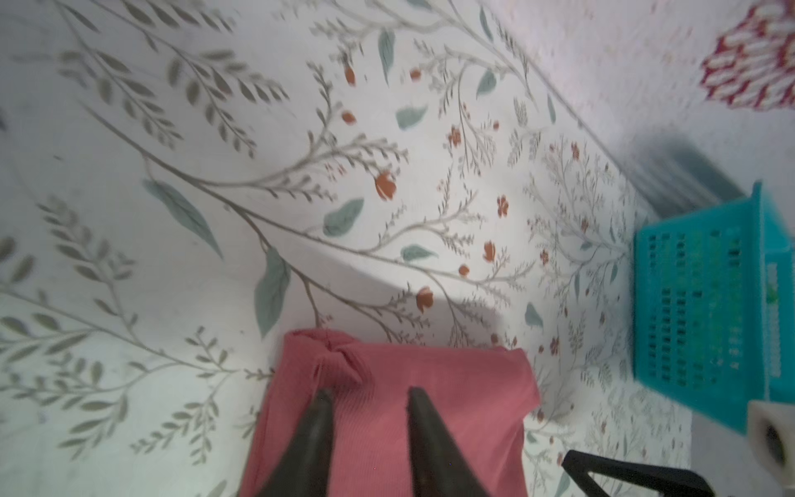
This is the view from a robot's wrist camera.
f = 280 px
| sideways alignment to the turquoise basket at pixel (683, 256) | 37.1 cm to the right |
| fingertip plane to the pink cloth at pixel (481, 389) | 4.1 cm |
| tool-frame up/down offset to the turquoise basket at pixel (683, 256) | 7.0 cm down |
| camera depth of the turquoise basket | 33.1 cm |
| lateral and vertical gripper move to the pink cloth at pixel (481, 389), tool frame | 6.0 cm to the right, then 4.6 cm down |
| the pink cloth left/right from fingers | 6.0 cm to the right |
